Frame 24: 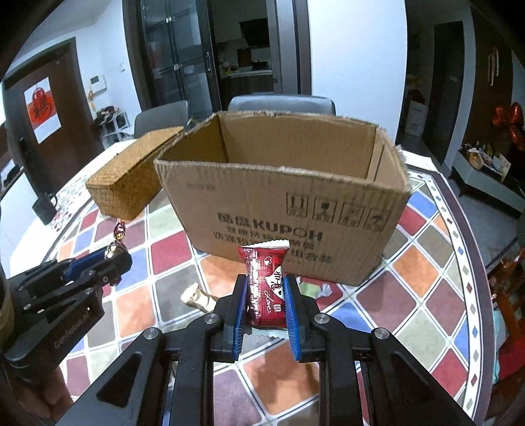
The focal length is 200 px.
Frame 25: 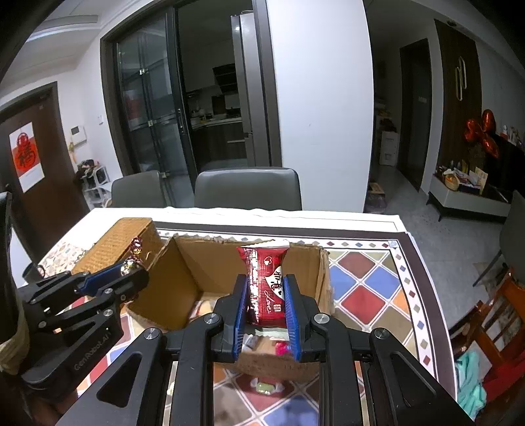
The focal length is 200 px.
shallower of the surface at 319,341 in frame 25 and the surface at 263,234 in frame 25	surface at 319,341 in frame 25
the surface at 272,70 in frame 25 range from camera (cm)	93
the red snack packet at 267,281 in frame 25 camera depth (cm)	11
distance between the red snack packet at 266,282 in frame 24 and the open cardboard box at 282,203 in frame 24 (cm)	7
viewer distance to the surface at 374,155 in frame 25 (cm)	290
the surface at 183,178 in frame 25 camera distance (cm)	167
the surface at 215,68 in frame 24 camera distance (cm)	114
